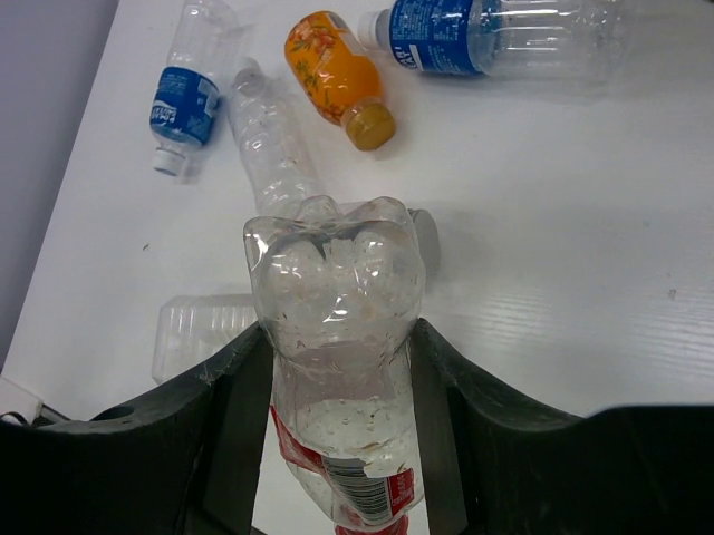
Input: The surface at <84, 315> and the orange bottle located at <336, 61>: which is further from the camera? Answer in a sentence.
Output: The surface at <84, 315> is farther.
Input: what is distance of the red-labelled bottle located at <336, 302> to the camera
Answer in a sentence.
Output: I'd say 0.125m.
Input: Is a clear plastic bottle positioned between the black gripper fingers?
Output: Yes, it is.
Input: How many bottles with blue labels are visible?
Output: There are two bottles with blue labels.
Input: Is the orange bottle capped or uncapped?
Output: Capped.
